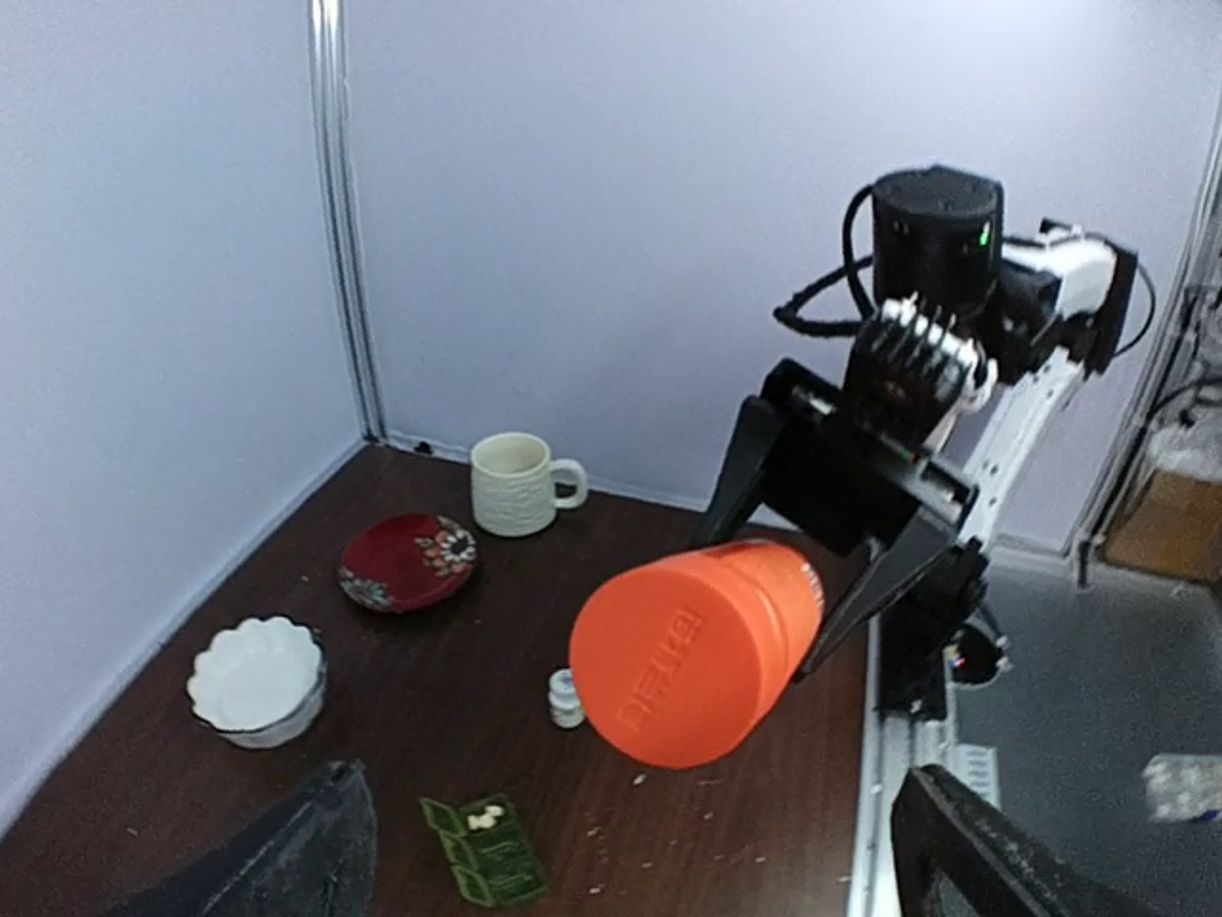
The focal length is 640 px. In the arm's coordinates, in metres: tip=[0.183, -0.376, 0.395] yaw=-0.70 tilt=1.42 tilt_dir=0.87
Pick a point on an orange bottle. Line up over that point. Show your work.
Orange bottle: at (690, 644)
Spot straight below the gripper: below the picture
Gap right in the picture ≈ 0.013 m
Gap up in the picture ≈ 0.053 m
Picture right, in the arm's axes = (cos(yaw), sin(yaw)) = (cos(-0.70), sin(-0.70)) = (0.765, -0.644)
Picture up, in the arm's axes = (-sin(yaw), cos(yaw)) = (0.644, 0.765)
Move = gap right × picture right + gap up × picture up = 0.013 × (0.765, -0.644) + 0.053 × (0.644, 0.765) = (0.044, 0.032) m
New position = tip + move = (0.183, -0.376) + (0.044, 0.032) = (0.227, -0.344) m
Distance to move = √(0.044² + 0.032²) = 0.054 m
Lined up before the move (within 0.02 m)? 0.054 ≥ 0.02, so no
